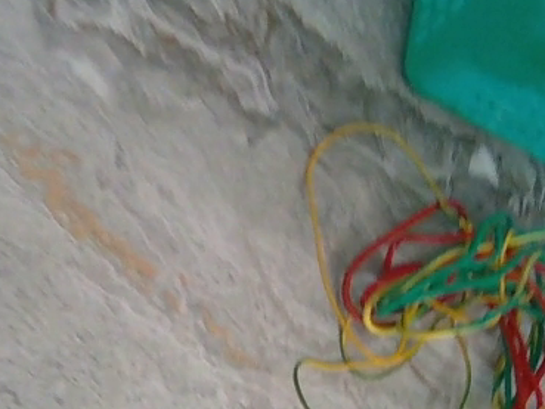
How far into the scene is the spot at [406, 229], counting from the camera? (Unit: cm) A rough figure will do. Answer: 27 cm
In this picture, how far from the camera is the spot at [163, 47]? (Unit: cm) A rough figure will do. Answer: 23 cm
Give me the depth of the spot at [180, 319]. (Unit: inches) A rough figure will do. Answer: 8 in
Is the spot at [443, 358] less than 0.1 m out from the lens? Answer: No
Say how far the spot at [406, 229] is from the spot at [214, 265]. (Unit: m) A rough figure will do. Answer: 0.10 m
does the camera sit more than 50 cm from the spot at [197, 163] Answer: No
